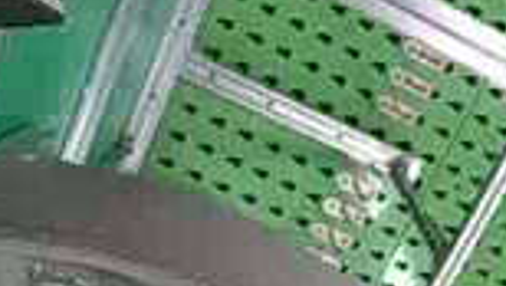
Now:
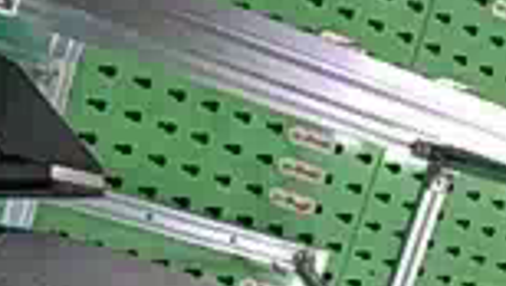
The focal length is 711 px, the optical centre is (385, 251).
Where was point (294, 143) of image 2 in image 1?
[408, 55]
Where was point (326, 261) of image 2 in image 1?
[419, 169]
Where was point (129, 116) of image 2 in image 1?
[265, 8]
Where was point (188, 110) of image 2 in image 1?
[318, 10]
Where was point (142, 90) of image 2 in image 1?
out of view
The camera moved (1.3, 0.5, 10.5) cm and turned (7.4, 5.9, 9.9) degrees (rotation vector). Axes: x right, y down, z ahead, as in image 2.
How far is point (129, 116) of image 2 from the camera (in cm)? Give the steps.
In image 1: (265, 8)
Lens distortion: small
Without the rotation = (265, 8) rotated by (-7.4, -5.9, -9.9) degrees = (161, 132)
Parallax in x = 161 - 129 = 32 px
Pixels from centre = 161 - 385 = -224 px
Depth = (focal length * move right - pixels from centre * move ahead) / parallax = (711 * 1.3 - (-224) * 10.5) / 32 = (924.3 - (-2352)) / 32 = 3276.3 / 32 = 102.4 cm
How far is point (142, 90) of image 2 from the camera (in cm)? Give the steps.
In image 1: out of view, so can't triangulate
Depth ~ 102.6 cm
